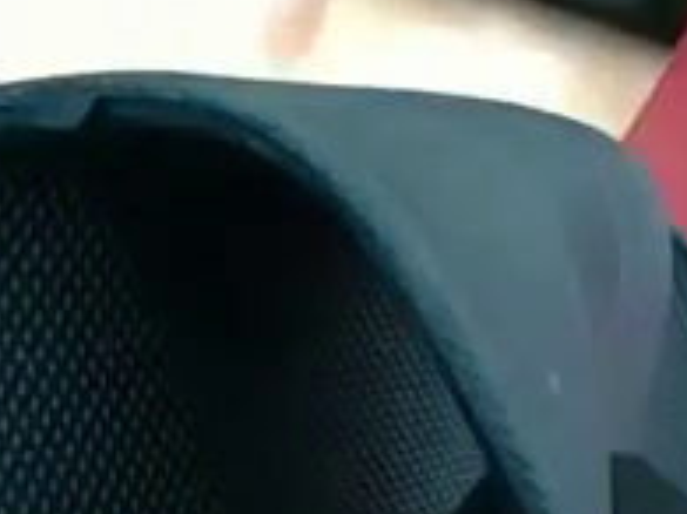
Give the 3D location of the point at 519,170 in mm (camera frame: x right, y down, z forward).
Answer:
(18, -9, 117)

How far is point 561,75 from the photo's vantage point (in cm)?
53.5

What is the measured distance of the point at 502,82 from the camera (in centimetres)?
52.1

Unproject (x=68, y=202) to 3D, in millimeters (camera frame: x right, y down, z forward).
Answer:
(-28, -6, 122)

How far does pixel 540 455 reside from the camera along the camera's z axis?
77 millimetres

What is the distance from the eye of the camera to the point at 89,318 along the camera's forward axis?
0.125 m

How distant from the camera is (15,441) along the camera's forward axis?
12.4cm

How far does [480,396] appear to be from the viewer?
0.078m

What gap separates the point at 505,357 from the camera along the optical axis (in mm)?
83

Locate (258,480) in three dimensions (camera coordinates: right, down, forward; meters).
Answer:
(-0.009, 0.026, 0.131)

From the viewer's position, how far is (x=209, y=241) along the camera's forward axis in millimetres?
126

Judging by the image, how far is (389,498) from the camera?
0.410 ft
